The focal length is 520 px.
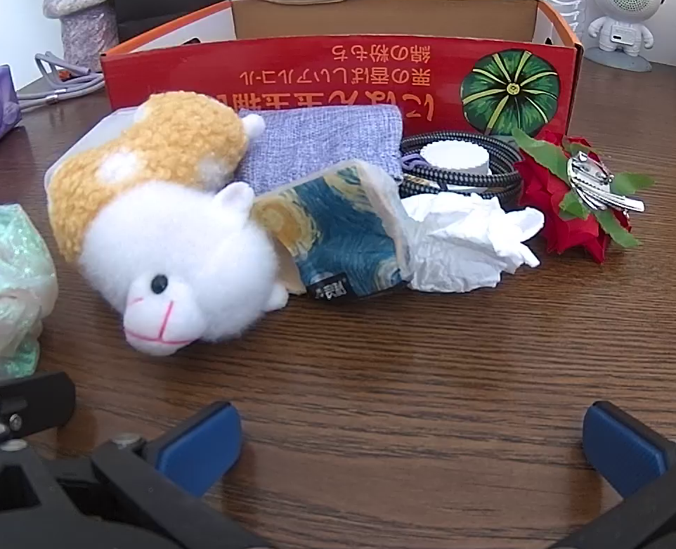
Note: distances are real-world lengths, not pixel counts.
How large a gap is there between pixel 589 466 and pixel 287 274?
4.94 inches

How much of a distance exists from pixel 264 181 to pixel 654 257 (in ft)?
0.600

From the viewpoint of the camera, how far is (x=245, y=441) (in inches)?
6.13

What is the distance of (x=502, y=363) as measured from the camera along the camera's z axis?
17.0 centimetres

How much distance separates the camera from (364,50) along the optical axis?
0.946 ft

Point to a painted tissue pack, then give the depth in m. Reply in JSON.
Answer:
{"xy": [336, 236], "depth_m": 0.184}

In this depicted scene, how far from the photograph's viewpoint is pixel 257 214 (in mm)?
181

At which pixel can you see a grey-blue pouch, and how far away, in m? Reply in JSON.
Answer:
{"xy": [329, 145], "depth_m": 0.249}

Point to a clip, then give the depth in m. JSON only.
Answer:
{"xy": [582, 194], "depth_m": 0.201}

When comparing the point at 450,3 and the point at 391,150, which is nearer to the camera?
the point at 391,150

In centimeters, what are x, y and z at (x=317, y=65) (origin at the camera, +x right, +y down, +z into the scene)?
(-1.5, -12.7, 30.2)

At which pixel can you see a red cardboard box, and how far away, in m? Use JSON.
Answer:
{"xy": [342, 80], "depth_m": 0.305}

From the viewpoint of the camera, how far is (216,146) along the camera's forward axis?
0.730 feet

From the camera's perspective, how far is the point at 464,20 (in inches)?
17.85

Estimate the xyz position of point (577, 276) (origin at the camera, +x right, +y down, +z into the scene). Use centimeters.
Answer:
(10.0, 0.1, 20.3)

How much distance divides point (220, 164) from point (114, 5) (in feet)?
1.560

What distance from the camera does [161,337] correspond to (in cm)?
16.2

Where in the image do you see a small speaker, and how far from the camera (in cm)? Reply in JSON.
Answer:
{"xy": [624, 3], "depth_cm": 44.1}

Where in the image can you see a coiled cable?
(483, 171)

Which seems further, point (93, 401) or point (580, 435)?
point (93, 401)

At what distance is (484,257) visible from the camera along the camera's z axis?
17.3 cm

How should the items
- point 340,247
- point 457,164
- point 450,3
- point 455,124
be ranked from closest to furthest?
point 340,247 → point 457,164 → point 455,124 → point 450,3

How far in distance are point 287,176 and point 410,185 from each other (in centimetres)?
5.5
